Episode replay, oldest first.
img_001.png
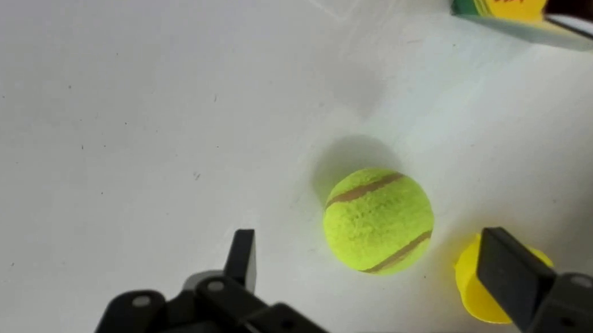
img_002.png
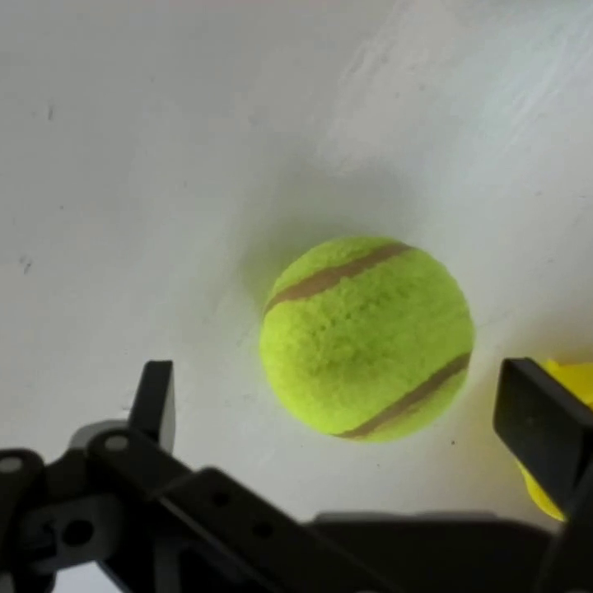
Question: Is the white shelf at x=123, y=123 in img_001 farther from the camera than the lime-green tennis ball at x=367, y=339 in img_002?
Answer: yes

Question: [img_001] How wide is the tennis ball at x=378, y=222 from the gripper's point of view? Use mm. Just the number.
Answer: 62

